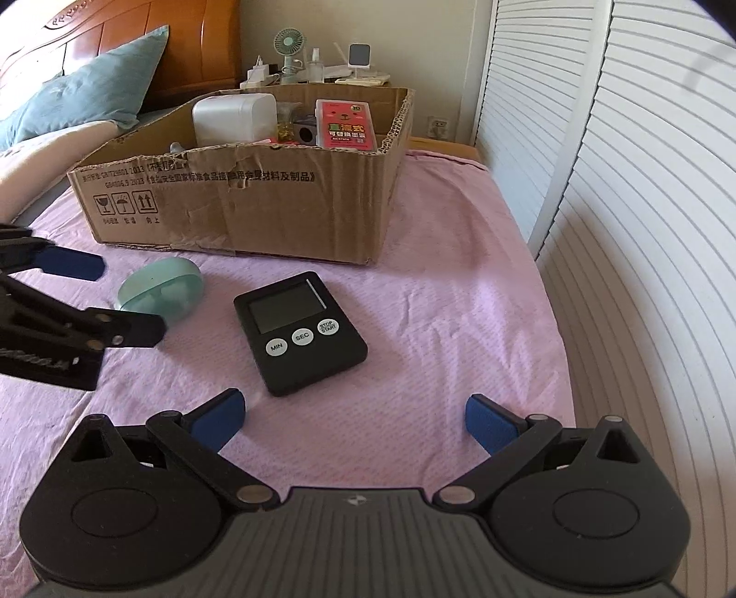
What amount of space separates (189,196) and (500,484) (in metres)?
0.214

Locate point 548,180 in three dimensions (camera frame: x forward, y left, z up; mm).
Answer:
(560, -376, 265)

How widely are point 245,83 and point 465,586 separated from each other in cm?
118.8

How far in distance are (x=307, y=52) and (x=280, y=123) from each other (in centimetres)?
93.3

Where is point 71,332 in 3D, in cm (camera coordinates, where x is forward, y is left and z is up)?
(9.3, 10.4, -0.6)

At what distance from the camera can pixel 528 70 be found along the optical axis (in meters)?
0.583

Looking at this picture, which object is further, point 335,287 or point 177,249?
point 177,249

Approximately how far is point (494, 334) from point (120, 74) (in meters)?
1.205

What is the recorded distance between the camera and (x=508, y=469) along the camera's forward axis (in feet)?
0.207

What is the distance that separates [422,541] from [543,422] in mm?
56

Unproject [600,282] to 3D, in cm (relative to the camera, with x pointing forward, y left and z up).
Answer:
(36.2, -31.7, 4.3)

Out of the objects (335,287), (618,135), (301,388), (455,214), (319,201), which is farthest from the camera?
(618,135)

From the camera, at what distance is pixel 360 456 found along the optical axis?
13.5 cm

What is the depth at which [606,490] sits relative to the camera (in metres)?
0.048

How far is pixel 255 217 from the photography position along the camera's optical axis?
7.56 inches

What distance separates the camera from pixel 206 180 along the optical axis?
0.176 metres

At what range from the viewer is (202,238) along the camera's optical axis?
211mm

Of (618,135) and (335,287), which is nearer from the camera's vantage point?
(335,287)

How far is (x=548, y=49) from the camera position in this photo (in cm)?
46.5

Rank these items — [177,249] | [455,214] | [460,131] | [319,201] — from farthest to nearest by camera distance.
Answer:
[460,131] → [455,214] → [177,249] → [319,201]

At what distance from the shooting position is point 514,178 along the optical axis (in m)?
0.743

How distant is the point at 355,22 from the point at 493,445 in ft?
4.218

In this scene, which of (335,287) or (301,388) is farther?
(335,287)
